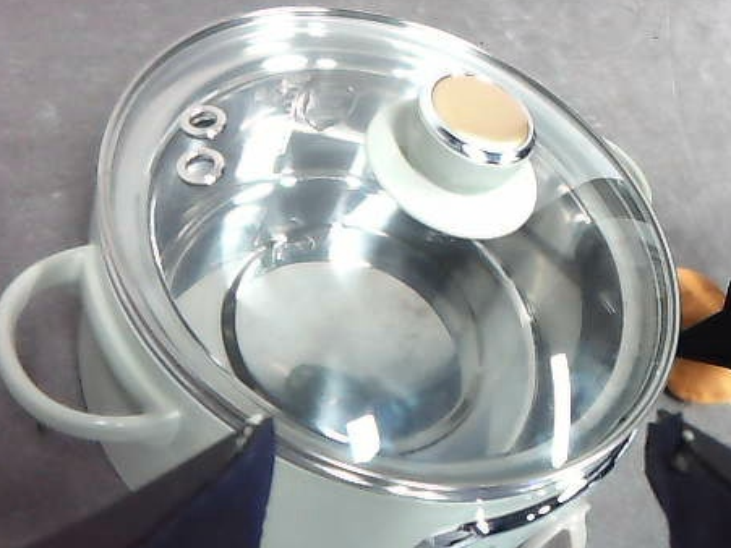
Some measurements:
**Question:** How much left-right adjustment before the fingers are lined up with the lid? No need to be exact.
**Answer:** 2in to the left

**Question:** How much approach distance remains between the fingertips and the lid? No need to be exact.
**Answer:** 11in

